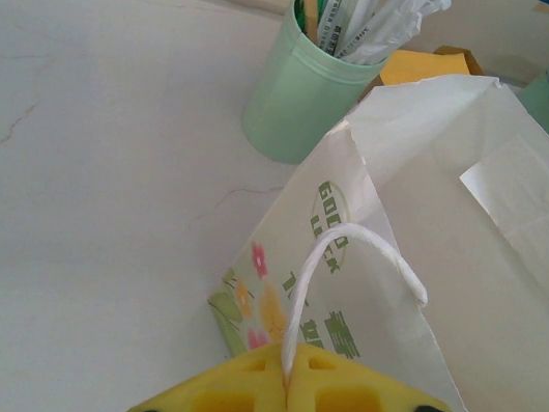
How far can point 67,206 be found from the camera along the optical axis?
1.200 feet

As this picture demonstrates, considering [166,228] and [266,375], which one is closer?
[266,375]

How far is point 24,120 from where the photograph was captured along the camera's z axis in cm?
38.9

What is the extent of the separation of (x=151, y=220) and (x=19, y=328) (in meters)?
0.136

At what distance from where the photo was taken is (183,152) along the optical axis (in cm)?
43.4

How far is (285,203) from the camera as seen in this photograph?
0.664 ft

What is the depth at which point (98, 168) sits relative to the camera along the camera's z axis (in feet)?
1.288

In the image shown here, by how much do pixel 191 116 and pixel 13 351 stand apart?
28.0cm

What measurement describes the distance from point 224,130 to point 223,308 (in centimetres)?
21.5

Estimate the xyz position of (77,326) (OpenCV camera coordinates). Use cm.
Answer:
(-15.7, 9.6, 32.4)

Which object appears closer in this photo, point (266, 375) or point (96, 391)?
point (266, 375)

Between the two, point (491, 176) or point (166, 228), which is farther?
point (166, 228)

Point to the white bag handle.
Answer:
[348, 231]

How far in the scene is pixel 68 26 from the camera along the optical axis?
46.0cm

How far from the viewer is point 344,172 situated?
0.160 meters

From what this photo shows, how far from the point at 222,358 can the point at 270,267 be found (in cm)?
16.5

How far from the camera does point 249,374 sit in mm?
75

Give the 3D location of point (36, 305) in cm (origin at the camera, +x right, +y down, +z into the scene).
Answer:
(-18.8, 7.9, 32.1)
